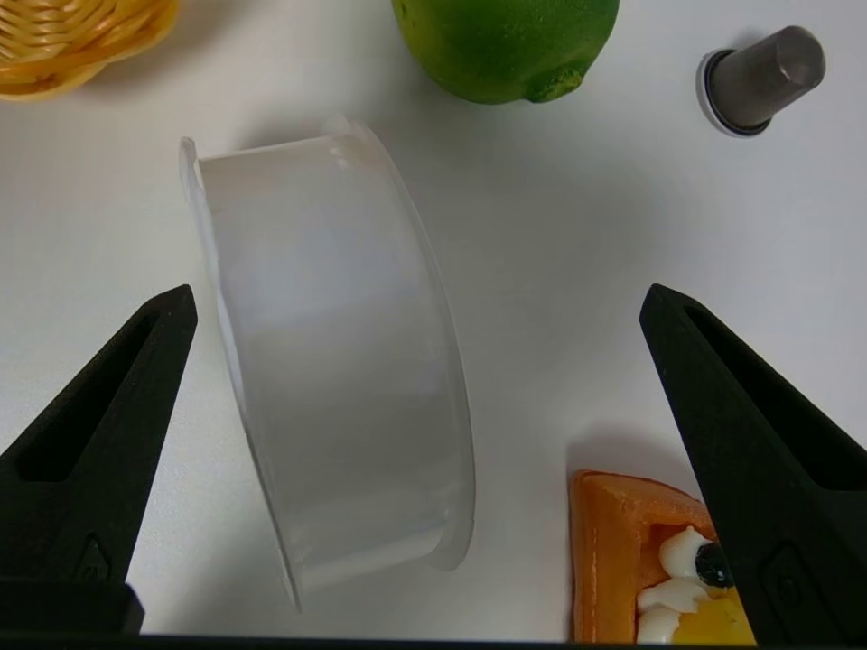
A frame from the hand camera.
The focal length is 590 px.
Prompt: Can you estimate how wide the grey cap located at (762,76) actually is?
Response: 0.028 m.

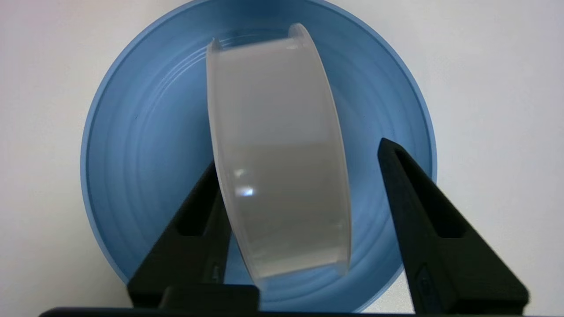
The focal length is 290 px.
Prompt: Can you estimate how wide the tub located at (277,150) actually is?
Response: 0.041 m.

